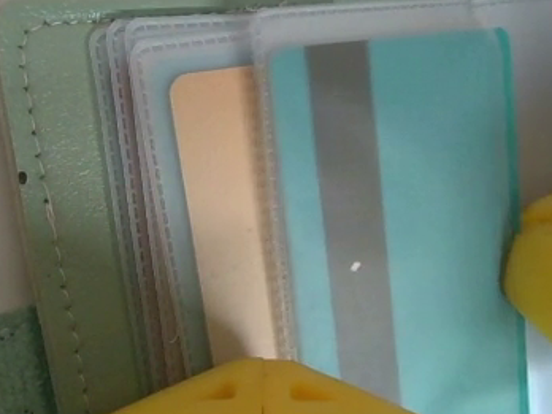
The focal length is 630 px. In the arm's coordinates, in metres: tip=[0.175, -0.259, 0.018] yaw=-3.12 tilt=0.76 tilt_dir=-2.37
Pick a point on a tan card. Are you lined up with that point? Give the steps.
Tan card: at (213, 102)
Where the gripper would land if lowered straight down: (224, 372)
Offset right in the image ≈ -0.008 m
Offset up in the image ≈ 0.043 m
Image right, in the arm's axes = (cos(yaw), sin(yaw)) = (cos(-3.12), sin(-3.12)) = (-1.000, -0.022)
Image up, in the arm's axes = (-sin(yaw), cos(yaw)) = (0.022, -1.000)
Move = offset right × image right + offset up × image up = -0.008 × (-1.000, -0.022) + 0.043 × (0.022, -1.000) = (0.009, -0.043) m
Target = tip + move = (0.175, -0.259) + (0.009, -0.043) = (0.184, -0.302) m
Length of the move = √(0.009² + (-0.043)²) = 0.044 m
Lined up (within 0.02 m)? 0.044 ≥ 0.02, so no
